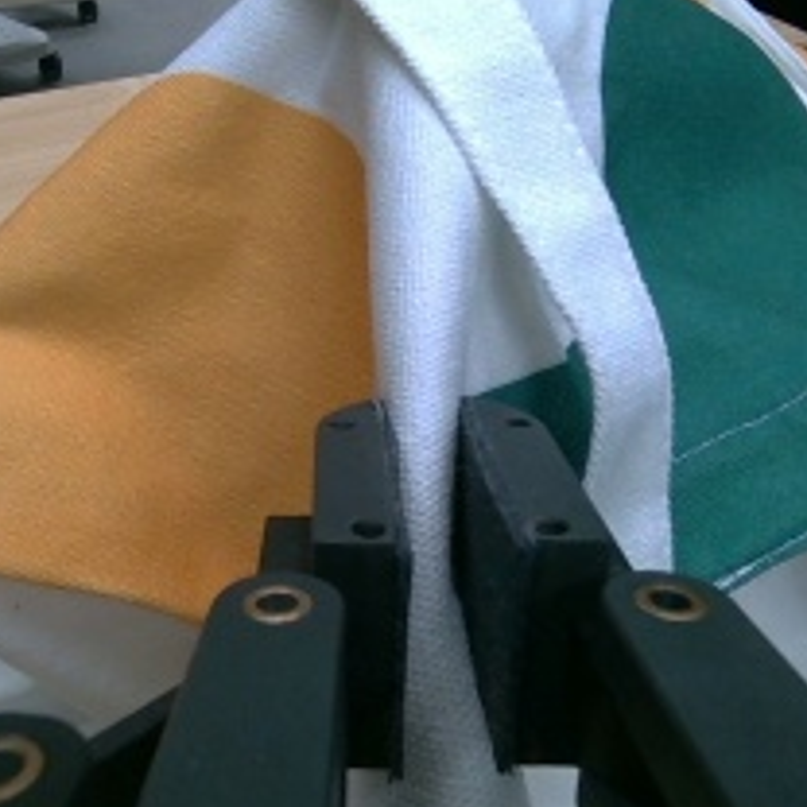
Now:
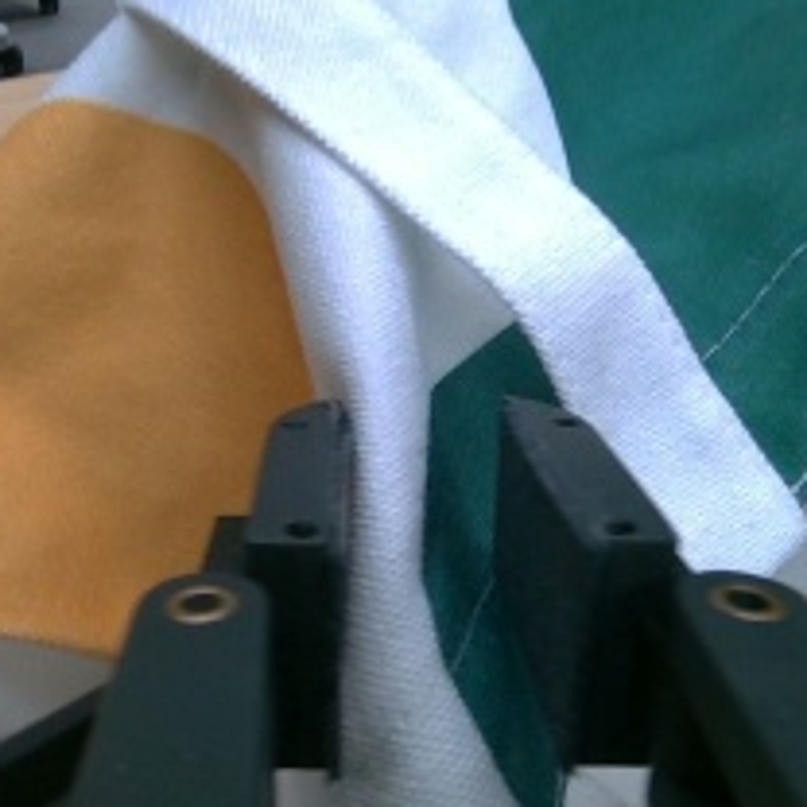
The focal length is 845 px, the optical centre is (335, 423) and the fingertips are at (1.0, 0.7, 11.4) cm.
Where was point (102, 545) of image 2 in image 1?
[194, 512]
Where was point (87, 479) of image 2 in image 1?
[182, 447]
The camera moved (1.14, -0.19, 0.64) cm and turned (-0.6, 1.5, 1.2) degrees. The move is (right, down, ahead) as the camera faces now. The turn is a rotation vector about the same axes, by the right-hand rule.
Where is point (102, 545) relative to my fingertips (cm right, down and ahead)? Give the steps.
Same point in image 1: (194, 512)
Lens distortion: small
With the camera's turn undone = (194, 512) rotated by (0.6, -1.5, -1.2) degrees = (173, 507)
Shift in x = 173 - 102 = 71 px
Pixels from centre = 173 - 335 = -162 px
Depth = (focal length × move right - pixels from centre × move ahead) / shift = (845 × 1.14 - (-162) × 0.64) / 71 = (963.3 - (-103.68)) / 71 = 1066.98 / 71 = 15.0 cm
Right of the camera = (x - centre x) × depth / focal length = (102 - 335) × 15.0 / 845 = -4.1 cm
Down from the camera = (y - centre y) × depth / focal length = (545 - 423) × 15.0 / 845 = 2.2 cm
Offset = (right, down, depth) - fingertips = (-4.1, 2.2, 15.0) - (1.0, 0.7, 11.4) = (-5.1, 1.5, 3.6) cm
Between the fingers? no
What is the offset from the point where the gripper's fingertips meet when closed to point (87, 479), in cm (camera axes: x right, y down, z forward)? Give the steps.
Same point in image 1: (182, 447)
Lens distortion: small
With the camera's turn undone = (182, 447) rotated by (0.6, -1.5, -1.2) degrees = (160, 442)
Shift in x = 160 - 87 = 73 px
Pixels from centre = 160 - 335 = -175 px
Depth = (focal length × move right - pixels from centre × move ahead) / shift = (845 × 1.14 - (-175) × 0.64) / 73 = (963.3 - (-112)) / 73 = 1075.3 / 73 = 14.7 cm
Right of the camera = (x - centre x) × depth / focal length = (87 - 335) × 14.7 / 845 = -4.3 cm
Down from the camera = (y - centre y) × depth / focal length = (479 - 423) × 14.7 / 845 = 1.0 cm
Offset = (right, down, depth) - fingertips = (-4.3, 1.0, 14.7) - (1.0, 0.7, 11.4) = (-5.3, 0.3, 3.3) cm
Between the fingers? no
